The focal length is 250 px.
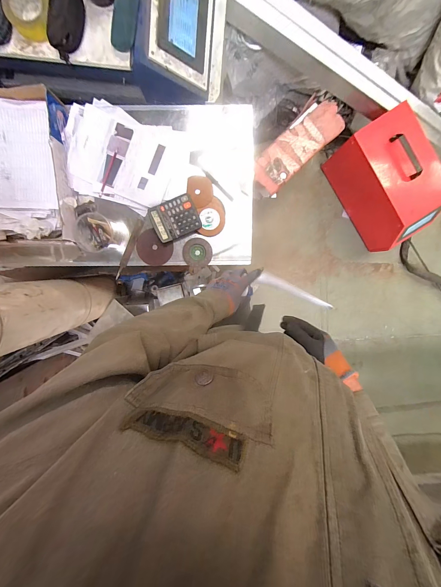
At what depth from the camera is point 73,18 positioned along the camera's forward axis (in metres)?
0.617

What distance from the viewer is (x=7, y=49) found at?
662 mm

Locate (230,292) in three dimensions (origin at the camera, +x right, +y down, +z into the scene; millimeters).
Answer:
(23, -3, 596)

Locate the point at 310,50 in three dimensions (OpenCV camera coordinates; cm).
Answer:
(36.7, -99.3, 102.5)

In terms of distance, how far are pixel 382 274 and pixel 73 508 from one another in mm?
1623

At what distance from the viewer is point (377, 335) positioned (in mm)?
1468

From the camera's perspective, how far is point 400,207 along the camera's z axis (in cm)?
106.5

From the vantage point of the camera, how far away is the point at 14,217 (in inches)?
29.09

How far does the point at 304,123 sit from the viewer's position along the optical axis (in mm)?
1048

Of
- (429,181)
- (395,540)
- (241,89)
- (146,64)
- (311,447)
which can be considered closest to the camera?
(395,540)

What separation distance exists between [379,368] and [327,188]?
109.0 centimetres

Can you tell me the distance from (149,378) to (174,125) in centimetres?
81.9

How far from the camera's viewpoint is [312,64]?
1123mm

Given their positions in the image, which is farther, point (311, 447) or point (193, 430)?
point (311, 447)

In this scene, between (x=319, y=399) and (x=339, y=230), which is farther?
(x=339, y=230)

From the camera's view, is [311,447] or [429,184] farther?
[429,184]

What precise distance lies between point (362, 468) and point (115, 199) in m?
0.862

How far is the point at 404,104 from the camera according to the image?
0.974 metres

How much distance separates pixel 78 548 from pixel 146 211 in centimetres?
80.0

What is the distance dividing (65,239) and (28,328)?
27.5 centimetres

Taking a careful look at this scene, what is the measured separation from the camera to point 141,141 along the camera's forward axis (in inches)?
30.16

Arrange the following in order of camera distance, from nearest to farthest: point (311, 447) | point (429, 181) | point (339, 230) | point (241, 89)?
1. point (311, 447)
2. point (429, 181)
3. point (241, 89)
4. point (339, 230)

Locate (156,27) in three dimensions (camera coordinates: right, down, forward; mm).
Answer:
(-166, -689, 649)
